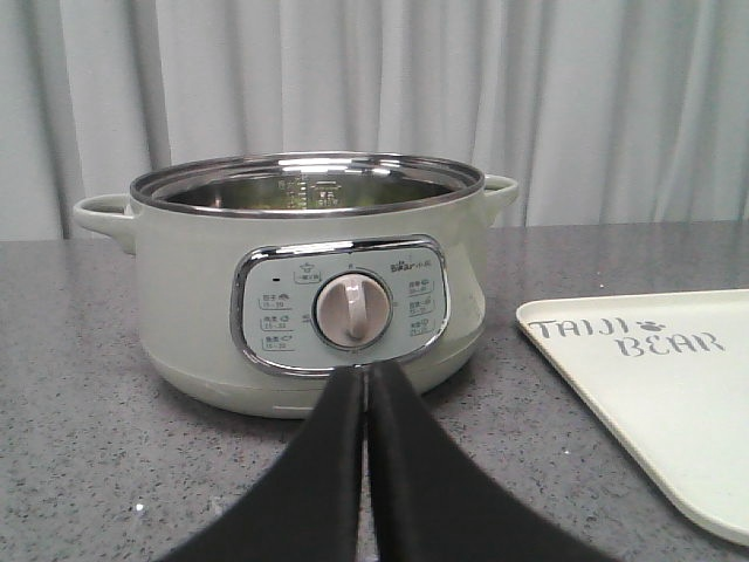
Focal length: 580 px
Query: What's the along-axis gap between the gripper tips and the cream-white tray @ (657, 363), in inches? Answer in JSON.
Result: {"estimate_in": 9.8}
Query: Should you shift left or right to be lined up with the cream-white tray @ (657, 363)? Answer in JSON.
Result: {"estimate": "right"}
